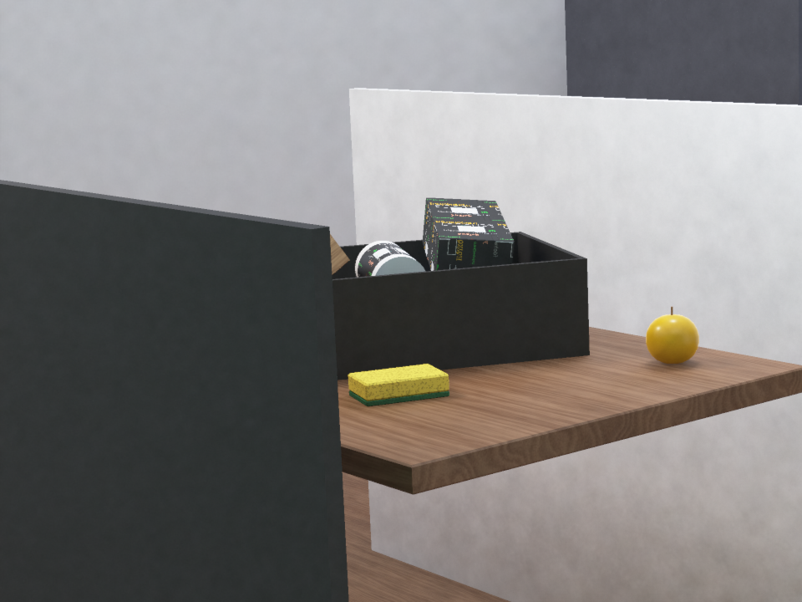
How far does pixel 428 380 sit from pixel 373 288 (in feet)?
0.542

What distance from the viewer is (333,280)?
2.140 metres

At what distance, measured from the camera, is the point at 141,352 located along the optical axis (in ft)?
6.381

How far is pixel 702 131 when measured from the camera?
2.667m

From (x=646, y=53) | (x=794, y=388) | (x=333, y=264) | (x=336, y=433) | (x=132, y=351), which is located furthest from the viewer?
(x=646, y=53)

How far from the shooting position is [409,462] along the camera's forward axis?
1784 millimetres

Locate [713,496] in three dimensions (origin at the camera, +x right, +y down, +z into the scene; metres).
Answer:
(0.472, 0.295, 2.755)

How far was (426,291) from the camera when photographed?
2.170 meters

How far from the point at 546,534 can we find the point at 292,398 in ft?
4.704

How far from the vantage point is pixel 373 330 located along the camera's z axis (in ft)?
7.092

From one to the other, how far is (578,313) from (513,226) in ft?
2.702

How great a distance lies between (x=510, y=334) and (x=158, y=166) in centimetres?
338.9

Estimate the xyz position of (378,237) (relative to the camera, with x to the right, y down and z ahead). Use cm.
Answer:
(-4.1, -11.7, 333.7)

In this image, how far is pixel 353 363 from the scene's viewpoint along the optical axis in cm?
216.2

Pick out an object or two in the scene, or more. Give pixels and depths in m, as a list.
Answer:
- sponge [398,385]: 2.029 m

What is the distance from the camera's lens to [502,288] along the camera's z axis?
7.195ft

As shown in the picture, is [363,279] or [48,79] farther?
[48,79]

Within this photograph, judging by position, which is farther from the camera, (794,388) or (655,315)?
(655,315)
